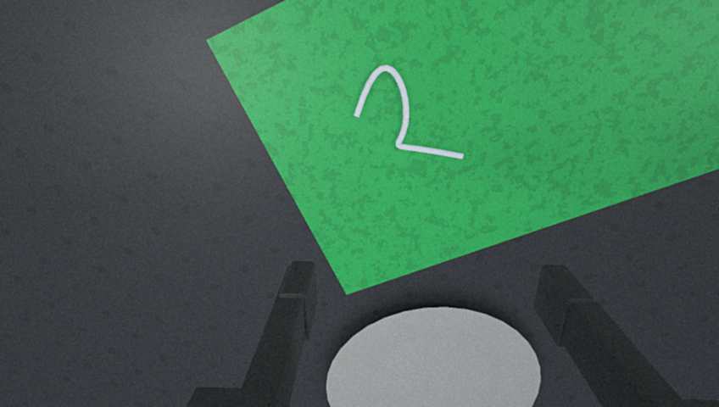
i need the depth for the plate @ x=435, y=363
approx. 44.4 cm
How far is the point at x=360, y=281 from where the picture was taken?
approx. 39.9 cm
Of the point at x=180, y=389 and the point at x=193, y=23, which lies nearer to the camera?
the point at x=193, y=23
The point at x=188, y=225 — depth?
approx. 37.3 cm
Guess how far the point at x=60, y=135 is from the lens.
approx. 33.5 cm
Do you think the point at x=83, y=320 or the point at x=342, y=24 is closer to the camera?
the point at x=342, y=24
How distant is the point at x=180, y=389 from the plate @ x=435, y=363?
approx. 31.3 cm
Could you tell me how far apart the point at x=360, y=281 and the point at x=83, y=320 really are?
approx. 31.3 cm
